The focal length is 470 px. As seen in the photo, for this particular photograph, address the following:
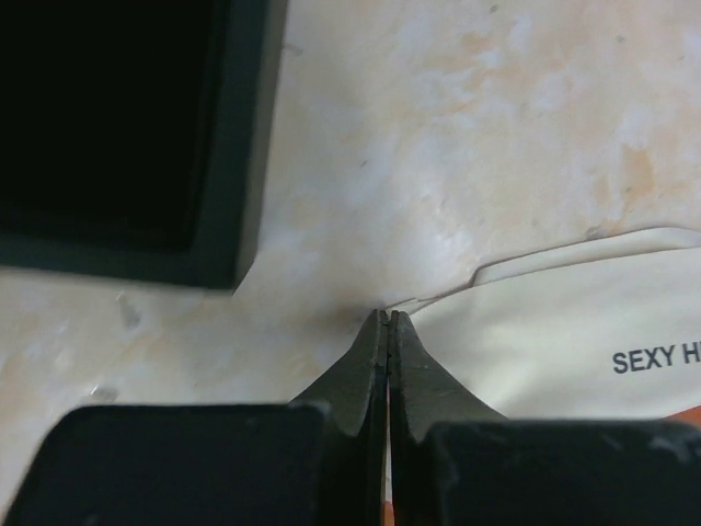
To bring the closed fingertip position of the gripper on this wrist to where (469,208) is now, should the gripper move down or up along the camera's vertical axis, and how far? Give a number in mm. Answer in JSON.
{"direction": "up", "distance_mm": 37}

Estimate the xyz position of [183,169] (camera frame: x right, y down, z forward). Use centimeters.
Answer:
(-4.6, -2.6, 13.4)

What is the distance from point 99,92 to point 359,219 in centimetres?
8.0

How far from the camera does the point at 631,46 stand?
15.7cm

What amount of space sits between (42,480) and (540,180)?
157mm

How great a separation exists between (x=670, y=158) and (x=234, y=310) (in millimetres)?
162

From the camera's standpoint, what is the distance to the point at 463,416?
73 millimetres

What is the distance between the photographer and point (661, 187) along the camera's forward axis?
164 millimetres

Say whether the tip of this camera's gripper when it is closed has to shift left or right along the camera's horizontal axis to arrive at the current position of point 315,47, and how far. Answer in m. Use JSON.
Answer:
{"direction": "left", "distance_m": 0.023}

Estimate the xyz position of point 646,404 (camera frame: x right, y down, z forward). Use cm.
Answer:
(10.4, 5.0, 15.7)

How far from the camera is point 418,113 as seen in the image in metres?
0.149

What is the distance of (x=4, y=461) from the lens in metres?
0.142

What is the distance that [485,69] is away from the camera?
0.151m

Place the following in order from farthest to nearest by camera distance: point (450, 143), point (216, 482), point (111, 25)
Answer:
point (450, 143) → point (111, 25) → point (216, 482)

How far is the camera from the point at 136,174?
0.134 meters

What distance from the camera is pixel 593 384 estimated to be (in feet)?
0.515

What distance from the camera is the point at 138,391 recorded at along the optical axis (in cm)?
14.5

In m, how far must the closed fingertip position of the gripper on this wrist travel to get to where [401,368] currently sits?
0.049

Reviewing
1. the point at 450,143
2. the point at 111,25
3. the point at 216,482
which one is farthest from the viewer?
the point at 450,143

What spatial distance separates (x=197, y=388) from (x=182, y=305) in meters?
0.026

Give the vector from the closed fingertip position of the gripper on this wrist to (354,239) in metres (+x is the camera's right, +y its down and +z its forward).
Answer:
(-0.011, -0.027, 0.001)

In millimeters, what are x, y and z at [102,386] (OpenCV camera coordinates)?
(-72, 36, 144)

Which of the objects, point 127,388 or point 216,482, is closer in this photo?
point 216,482

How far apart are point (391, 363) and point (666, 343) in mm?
112

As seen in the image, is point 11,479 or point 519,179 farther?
point 519,179
